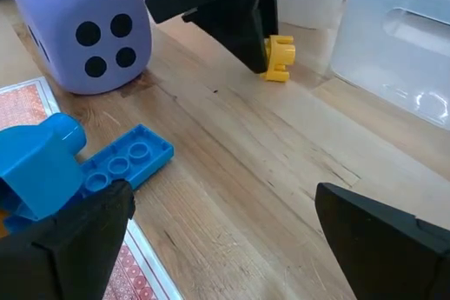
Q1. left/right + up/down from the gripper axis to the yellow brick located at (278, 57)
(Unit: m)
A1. right: 0.054 meters, up: 0.041 meters

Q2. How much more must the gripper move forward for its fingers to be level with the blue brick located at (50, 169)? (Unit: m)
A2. 0.026 meters

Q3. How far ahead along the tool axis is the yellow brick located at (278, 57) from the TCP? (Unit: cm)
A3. 14.1 centimeters

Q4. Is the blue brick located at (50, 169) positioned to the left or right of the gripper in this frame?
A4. left

